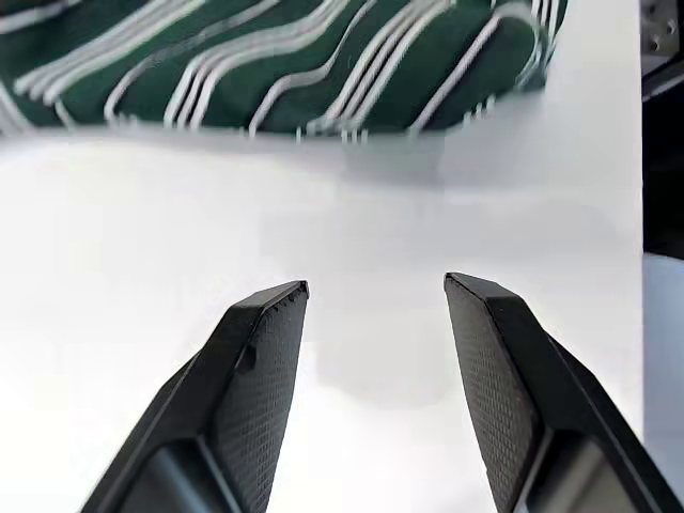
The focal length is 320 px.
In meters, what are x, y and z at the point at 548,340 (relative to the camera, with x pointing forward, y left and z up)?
(0.062, -0.038, -0.013)

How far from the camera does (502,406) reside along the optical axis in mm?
63

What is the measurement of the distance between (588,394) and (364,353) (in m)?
0.103

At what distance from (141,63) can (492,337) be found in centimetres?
17.8

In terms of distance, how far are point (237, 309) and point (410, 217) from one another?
0.107 m

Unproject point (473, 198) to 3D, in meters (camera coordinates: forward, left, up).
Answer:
(0.157, -0.059, 0.037)

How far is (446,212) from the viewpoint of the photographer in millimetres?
157

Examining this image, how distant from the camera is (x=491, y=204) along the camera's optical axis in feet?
0.517

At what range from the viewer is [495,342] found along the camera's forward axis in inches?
2.53

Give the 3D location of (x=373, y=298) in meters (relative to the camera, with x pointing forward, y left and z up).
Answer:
(0.154, -0.011, -0.012)

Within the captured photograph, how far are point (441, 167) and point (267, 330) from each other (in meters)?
0.124

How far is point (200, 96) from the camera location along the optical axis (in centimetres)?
14.5

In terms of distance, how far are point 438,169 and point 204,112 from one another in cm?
11.1

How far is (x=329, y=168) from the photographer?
155 millimetres

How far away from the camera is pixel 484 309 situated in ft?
0.228

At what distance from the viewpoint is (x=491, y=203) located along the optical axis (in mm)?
158

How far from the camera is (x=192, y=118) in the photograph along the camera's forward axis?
0.148 meters

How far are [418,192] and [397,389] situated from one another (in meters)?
0.094
